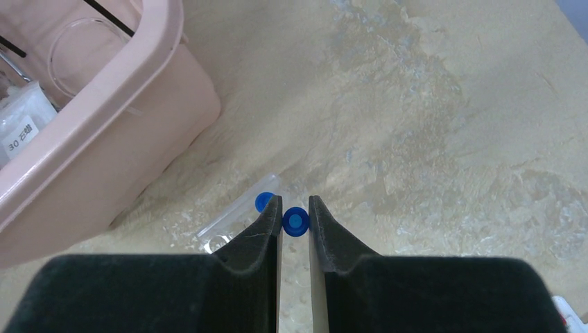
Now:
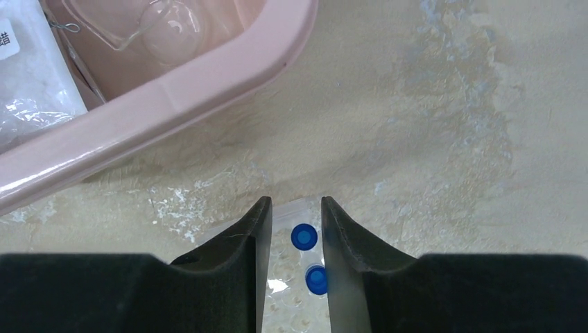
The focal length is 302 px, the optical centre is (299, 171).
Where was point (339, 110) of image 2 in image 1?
[292, 103]
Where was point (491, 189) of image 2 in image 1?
[453, 121]
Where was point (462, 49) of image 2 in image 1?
[377, 19]
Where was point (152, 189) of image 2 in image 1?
[164, 218]
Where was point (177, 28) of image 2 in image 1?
hidden
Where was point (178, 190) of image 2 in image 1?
[184, 212]
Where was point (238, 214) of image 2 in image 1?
[237, 216]
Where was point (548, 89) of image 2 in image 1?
[468, 21]
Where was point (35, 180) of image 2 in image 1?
[34, 169]
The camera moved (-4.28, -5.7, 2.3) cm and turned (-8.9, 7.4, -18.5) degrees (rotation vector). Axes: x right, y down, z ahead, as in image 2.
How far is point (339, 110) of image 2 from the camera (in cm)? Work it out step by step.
Same point in image 1: (292, 103)
Lens distortion: small
Without the rotation = (292, 103) rotated by (8.9, -7.4, 18.5) degrees = (283, 47)
Shift in y = 47 - 110 = -63 px
Pixels from centre = 47 - 171 = -124 px
Depth = (focal length * move down - pixels from centre * move ahead) / shift = (302 * (-5.7) - (-124) * 2.3) / (-63) = (-1721.4 - (-285.2)) / (-63) = -1436.2 / (-63) = 22.8 cm
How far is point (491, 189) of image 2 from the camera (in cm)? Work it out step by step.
Same point in image 1: (453, 121)
Lens distortion: small
Without the rotation = (453, 121) rotated by (8.9, -7.4, 18.5) degrees = (425, 121)
Shift in y = 121 - 189 = -68 px
Pixels from centre = 121 - 171 = -50 px
Depth = (focal length * move down - pixels from centre * move ahead) / shift = (302 * (-5.7) - (-50) * 2.3) / (-68) = (-1721.4 - (-115)) / (-68) = -1606.4 / (-68) = 23.6 cm
